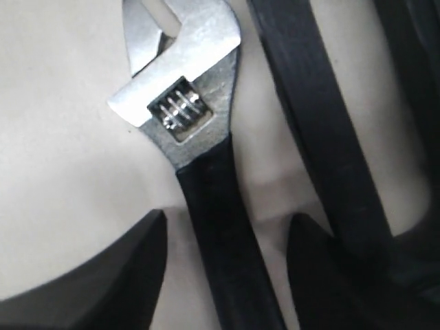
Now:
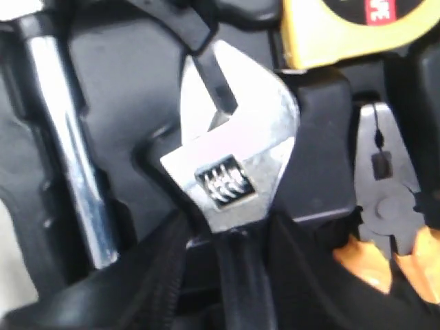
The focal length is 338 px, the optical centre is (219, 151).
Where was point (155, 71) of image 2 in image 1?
out of view
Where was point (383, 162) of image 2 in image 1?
out of view
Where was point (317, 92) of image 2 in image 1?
out of view
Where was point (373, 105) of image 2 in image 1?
out of view
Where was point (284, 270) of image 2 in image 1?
on the gripper
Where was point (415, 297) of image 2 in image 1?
out of view
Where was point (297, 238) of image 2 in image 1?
on the gripper
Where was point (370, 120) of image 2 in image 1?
out of view
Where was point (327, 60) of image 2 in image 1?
out of view
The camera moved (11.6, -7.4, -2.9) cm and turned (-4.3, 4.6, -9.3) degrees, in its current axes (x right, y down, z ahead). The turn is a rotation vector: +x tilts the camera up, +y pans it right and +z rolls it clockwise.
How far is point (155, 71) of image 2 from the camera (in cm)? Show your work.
In image 1: out of view, so can't triangulate
Estimated depth ≈ 11.7 cm
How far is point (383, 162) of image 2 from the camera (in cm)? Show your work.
In image 1: out of view, so can't triangulate
Estimated depth ≈ 12.9 cm
